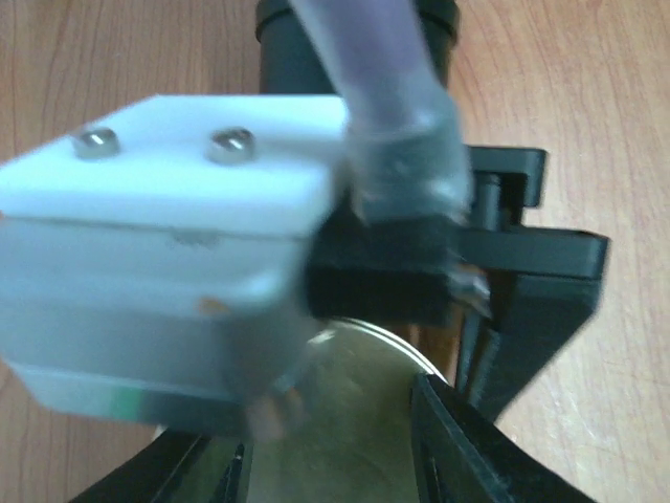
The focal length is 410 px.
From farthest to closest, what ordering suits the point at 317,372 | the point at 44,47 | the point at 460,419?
1. the point at 44,47
2. the point at 317,372
3. the point at 460,419

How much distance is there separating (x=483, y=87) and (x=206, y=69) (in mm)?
130

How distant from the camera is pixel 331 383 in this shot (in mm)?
99

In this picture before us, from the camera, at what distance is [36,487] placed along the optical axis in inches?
6.55

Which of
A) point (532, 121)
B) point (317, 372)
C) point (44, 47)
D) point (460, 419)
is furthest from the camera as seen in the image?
point (44, 47)

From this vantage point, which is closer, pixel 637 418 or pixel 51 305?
pixel 51 305

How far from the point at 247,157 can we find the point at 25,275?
2.8 centimetres

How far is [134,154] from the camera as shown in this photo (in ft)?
0.178

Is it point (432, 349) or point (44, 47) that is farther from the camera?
point (44, 47)

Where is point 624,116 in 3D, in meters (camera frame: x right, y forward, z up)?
(0.127, 0.175, 0.059)

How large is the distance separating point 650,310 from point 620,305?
0.011 metres

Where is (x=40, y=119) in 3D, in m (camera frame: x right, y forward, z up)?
(-0.143, 0.199, 0.066)

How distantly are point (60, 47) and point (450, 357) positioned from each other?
239 millimetres

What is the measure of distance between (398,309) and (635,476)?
16.5 centimetres

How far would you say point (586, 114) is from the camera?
17.7 cm

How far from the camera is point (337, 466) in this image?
99 mm

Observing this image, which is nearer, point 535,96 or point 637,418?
point 637,418

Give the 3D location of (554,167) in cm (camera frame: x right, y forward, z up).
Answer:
(9.6, 17.4, 3.7)

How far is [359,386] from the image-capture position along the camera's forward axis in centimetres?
9.8

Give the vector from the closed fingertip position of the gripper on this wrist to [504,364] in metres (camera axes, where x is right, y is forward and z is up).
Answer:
(0.043, 0.008, 0.006)

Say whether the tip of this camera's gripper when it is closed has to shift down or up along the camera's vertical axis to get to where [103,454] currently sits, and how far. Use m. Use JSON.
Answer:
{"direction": "down", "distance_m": 0.048}

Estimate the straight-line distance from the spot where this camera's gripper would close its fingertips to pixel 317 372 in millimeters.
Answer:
8

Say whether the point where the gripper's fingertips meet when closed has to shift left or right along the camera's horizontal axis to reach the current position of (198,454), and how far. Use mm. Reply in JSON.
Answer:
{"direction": "left", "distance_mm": 21}

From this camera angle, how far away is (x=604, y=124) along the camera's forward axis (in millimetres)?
175

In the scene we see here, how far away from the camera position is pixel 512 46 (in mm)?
186

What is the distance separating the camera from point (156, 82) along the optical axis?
198mm
